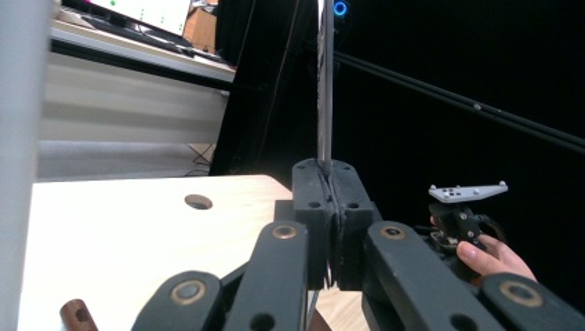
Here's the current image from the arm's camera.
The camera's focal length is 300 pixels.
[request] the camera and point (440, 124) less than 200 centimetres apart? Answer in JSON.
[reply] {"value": true}
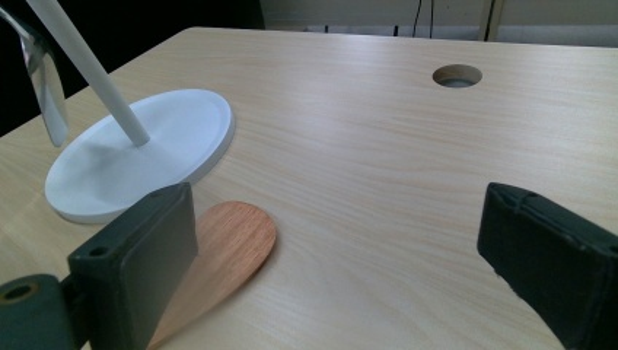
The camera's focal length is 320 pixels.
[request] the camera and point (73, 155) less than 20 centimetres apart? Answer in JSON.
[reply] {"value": false}
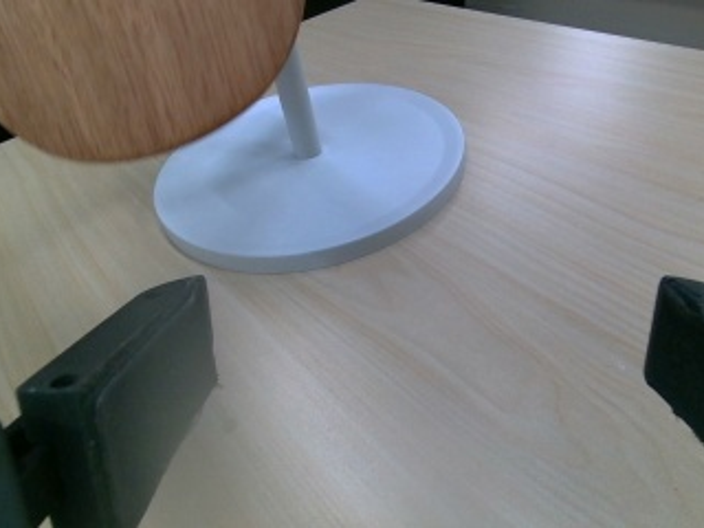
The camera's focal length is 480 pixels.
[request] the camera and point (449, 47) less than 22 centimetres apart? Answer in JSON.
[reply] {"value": false}
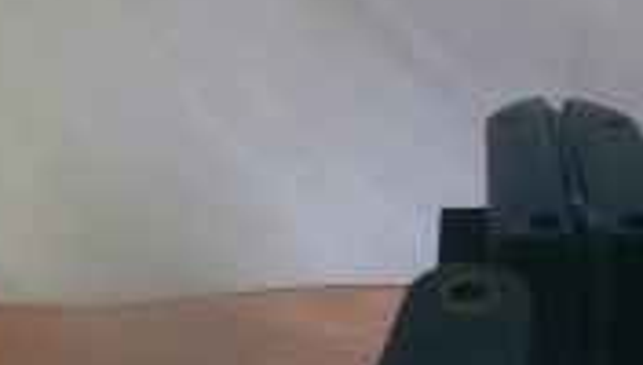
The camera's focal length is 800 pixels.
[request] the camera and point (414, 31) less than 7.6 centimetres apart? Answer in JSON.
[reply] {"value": false}
